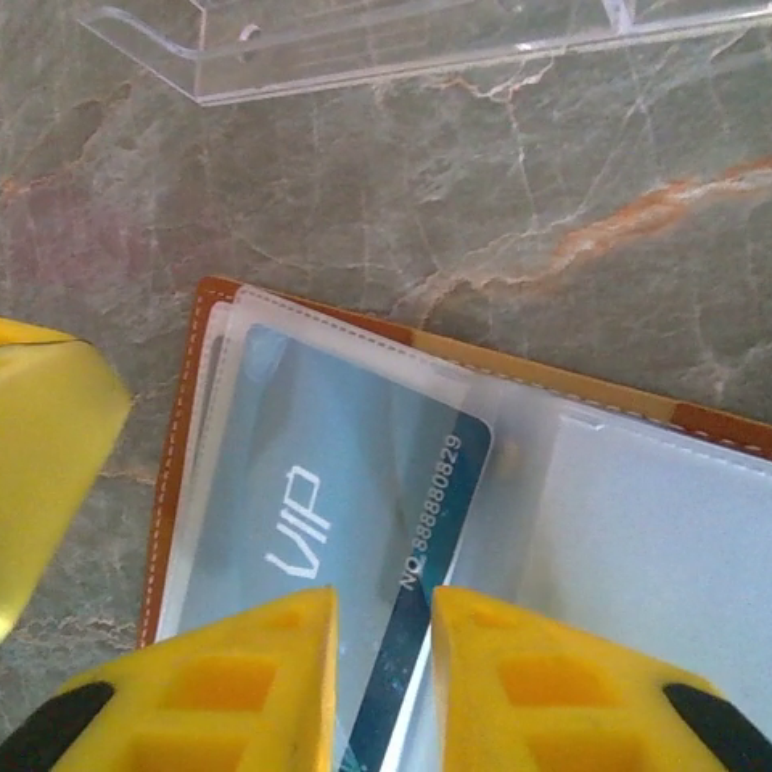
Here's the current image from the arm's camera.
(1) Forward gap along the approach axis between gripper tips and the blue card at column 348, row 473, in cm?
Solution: 2.6 cm or so.
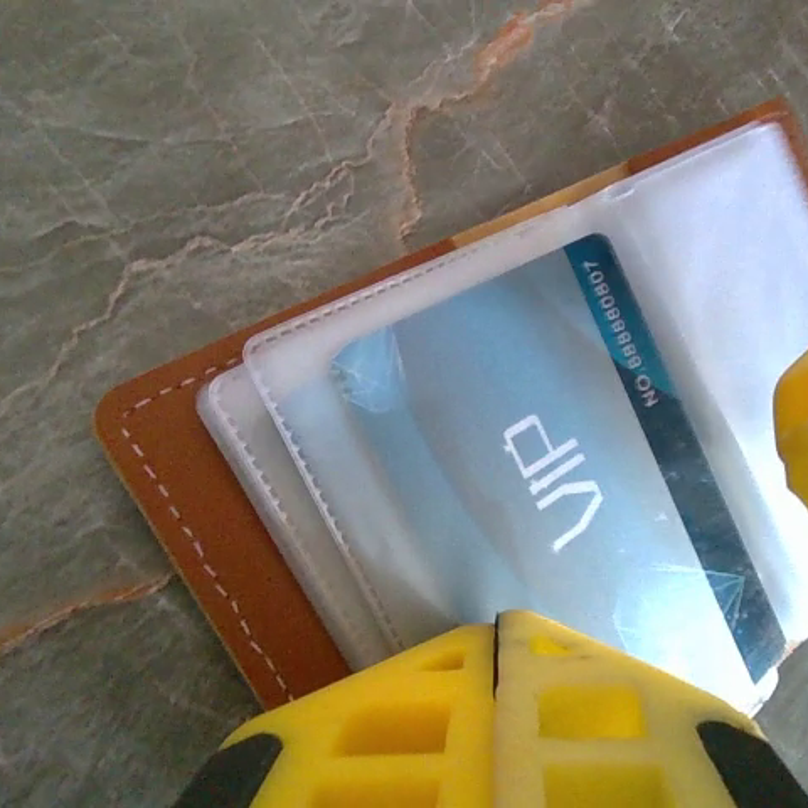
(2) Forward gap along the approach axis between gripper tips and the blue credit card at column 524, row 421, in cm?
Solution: 2.1 cm or so.
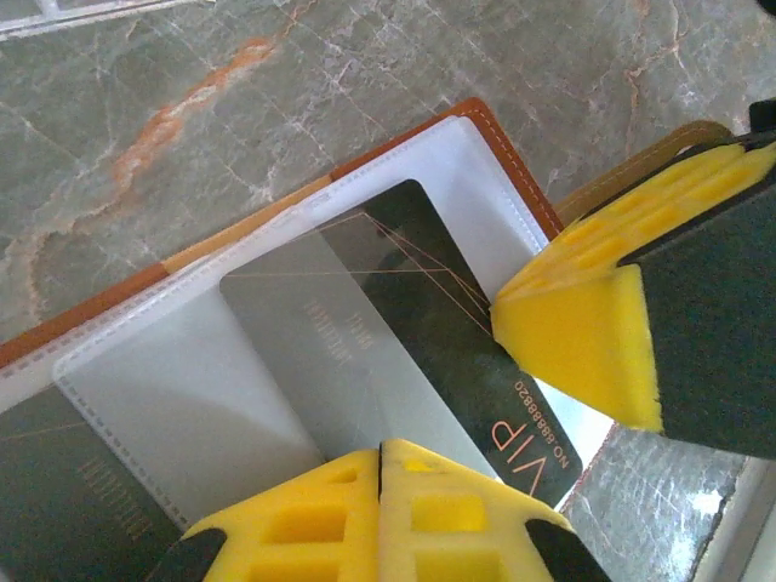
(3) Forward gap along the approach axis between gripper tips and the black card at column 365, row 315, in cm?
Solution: 2.3 cm or so.
